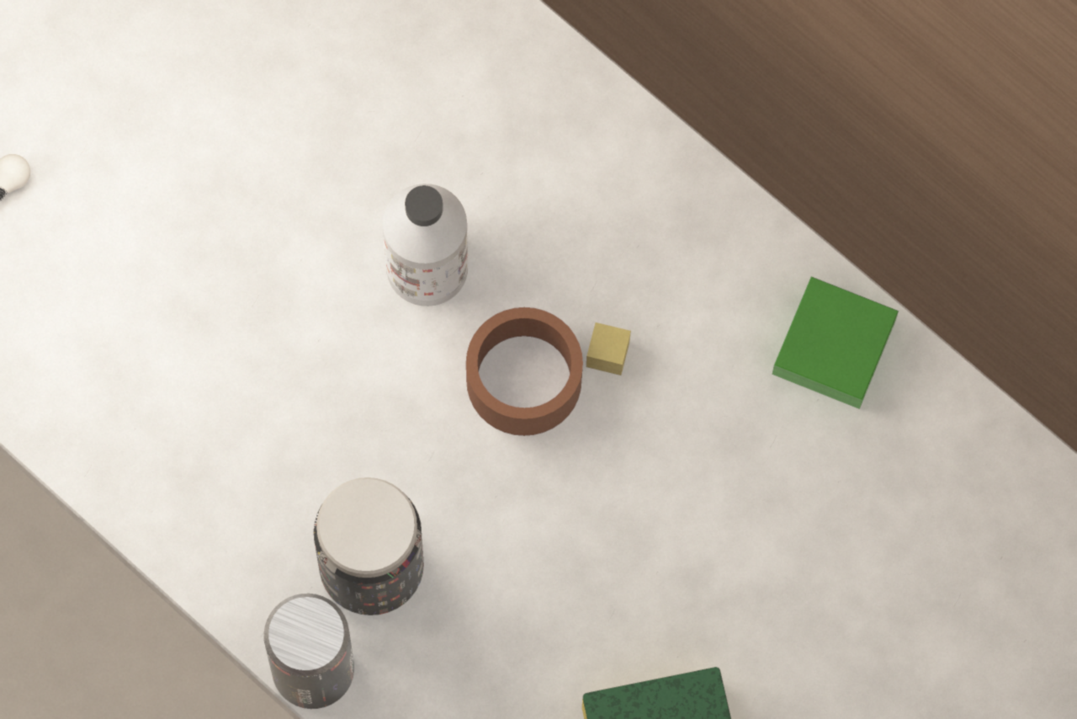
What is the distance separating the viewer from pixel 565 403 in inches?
125.56

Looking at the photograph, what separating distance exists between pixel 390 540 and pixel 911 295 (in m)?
0.872

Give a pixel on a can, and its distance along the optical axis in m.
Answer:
[309,651], 3.048 m

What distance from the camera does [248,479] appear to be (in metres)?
3.216

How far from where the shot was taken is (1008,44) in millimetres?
3148

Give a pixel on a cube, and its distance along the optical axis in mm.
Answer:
[607, 348], 3221 mm

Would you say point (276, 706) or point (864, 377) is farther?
point (276, 706)

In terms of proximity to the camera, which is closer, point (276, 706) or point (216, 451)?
point (216, 451)

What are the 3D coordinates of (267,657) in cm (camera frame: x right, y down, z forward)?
(-21.1, 23.2, 308.3)

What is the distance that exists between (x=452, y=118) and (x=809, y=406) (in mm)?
386

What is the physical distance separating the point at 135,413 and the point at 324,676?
31.1 centimetres

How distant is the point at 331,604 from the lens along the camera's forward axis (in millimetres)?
3060

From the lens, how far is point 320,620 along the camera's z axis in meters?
3.055

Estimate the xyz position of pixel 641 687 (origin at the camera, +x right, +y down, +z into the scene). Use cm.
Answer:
(8.1, 25.9, 312.5)

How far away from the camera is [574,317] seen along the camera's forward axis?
3.260 m

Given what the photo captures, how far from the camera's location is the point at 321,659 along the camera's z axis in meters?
3.046

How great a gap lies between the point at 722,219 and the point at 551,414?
235mm

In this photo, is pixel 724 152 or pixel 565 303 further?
pixel 724 152

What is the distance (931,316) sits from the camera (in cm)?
378.1
